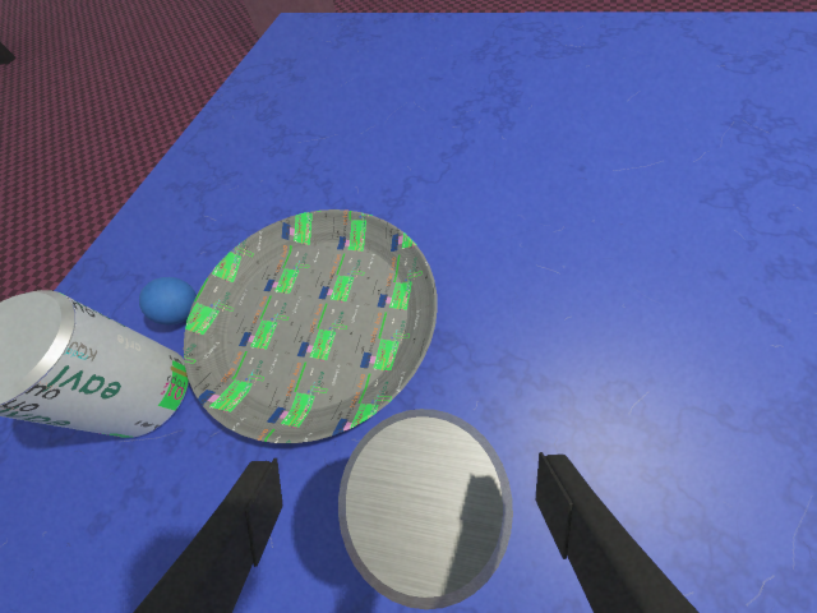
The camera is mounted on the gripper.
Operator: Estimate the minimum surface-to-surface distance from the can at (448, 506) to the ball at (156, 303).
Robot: 22.1 cm
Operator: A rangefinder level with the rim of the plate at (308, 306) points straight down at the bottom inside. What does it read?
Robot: 1.8 cm
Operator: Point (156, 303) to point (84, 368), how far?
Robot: 9.2 cm
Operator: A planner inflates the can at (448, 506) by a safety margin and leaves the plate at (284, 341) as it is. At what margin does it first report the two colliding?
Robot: 3.2 cm
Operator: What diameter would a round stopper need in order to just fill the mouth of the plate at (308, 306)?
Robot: 21.0 cm
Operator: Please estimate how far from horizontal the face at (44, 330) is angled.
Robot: 0 degrees
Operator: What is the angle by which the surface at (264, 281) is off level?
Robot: 0 degrees
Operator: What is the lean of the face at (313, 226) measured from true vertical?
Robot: 54 degrees
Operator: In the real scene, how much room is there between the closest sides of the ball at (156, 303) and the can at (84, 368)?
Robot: 1.7 cm
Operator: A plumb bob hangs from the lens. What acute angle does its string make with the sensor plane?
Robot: 61 degrees
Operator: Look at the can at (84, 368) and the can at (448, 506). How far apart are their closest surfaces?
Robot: 18.1 cm
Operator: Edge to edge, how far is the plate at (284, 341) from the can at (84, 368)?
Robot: 0.8 cm
